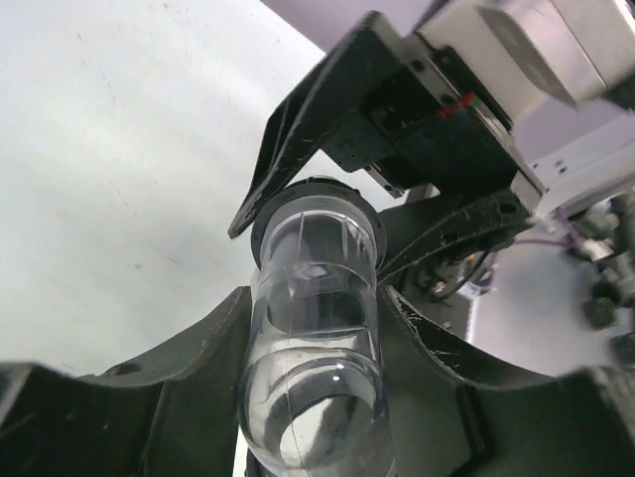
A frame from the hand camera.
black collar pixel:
[316, 194]
